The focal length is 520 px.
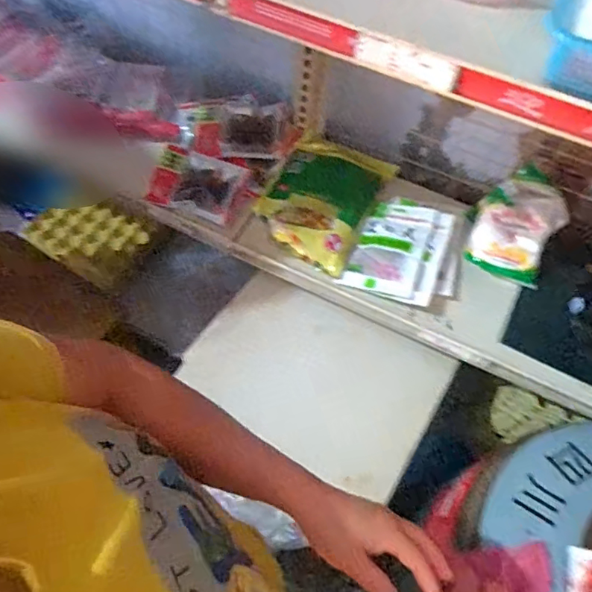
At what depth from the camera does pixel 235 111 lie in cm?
102.3

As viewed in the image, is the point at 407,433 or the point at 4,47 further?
the point at 4,47

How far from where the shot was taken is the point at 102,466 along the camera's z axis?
0.991 feet

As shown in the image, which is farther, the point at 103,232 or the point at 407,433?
the point at 103,232

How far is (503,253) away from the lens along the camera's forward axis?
0.928 metres

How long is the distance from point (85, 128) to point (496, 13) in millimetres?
787

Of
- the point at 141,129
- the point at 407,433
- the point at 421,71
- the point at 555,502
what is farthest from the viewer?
the point at 141,129

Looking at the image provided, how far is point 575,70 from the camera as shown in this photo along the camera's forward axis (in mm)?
449

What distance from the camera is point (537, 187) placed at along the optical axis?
0.910 m

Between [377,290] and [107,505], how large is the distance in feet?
2.209

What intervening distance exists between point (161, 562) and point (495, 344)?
0.723 metres

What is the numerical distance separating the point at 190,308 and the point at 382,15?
925 millimetres

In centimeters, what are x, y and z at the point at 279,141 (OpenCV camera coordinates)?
(-3.0, -29.3, 99.0)

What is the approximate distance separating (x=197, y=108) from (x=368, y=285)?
485mm

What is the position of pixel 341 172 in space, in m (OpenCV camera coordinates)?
(0.092, -0.252, 1.065)

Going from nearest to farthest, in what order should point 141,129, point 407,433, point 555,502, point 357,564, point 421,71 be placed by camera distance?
point 357,564, point 421,71, point 555,502, point 407,433, point 141,129

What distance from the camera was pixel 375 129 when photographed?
1.009 metres

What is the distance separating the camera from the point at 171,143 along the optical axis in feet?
3.287

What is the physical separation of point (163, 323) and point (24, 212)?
0.465m

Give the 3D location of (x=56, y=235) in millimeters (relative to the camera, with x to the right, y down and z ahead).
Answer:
(-628, -159, 1368)

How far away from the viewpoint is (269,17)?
1.735 ft

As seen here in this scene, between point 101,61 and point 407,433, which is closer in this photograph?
point 407,433

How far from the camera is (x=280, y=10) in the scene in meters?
0.515
